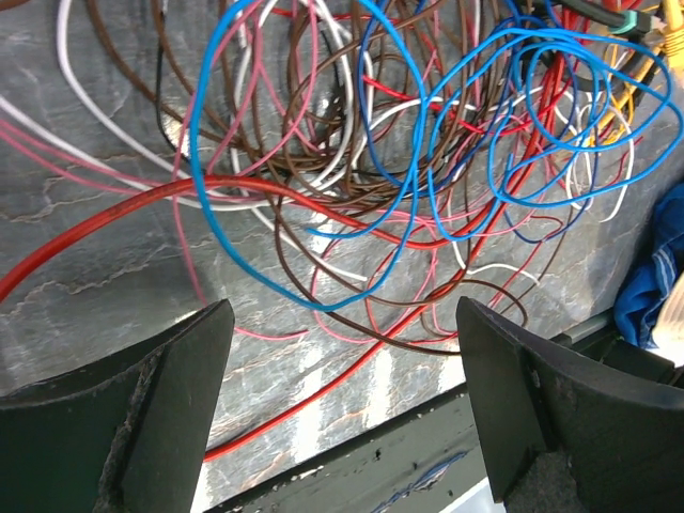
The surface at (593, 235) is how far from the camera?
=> Around 0.359 metres.
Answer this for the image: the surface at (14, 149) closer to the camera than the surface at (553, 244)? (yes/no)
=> yes
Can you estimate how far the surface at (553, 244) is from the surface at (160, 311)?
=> Somewhere around 0.279 metres.
